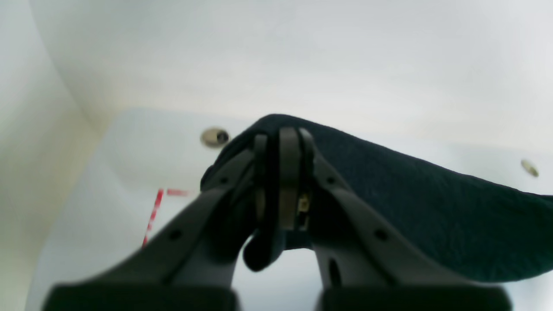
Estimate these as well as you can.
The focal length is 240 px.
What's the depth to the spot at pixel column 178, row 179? About 18.0 in from the camera.
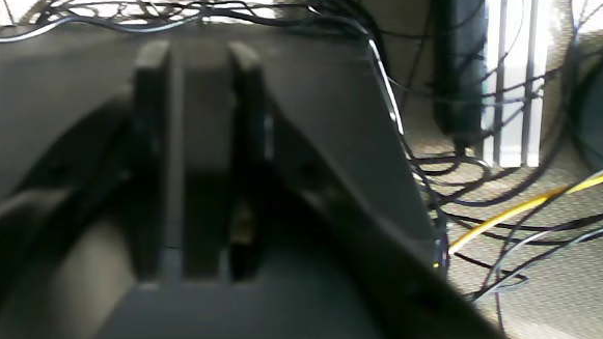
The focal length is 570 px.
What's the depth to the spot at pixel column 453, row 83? About 27.9 in from the camera.
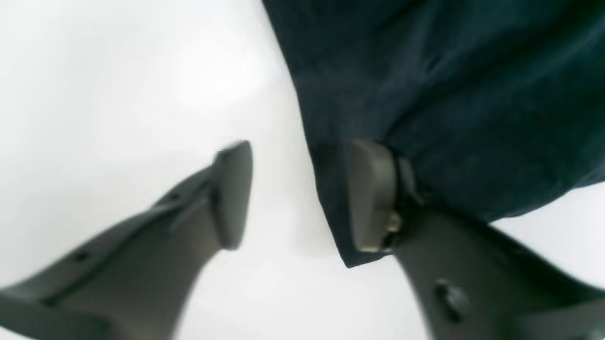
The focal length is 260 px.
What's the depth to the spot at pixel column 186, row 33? About 5.6 in from the camera.
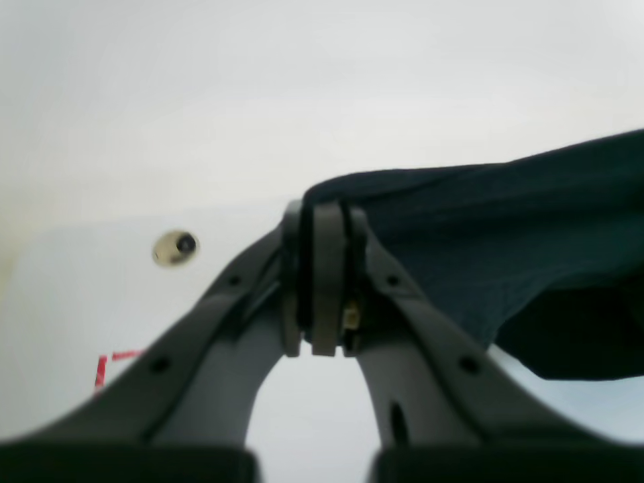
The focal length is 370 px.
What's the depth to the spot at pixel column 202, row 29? About 16.9 in from the camera.
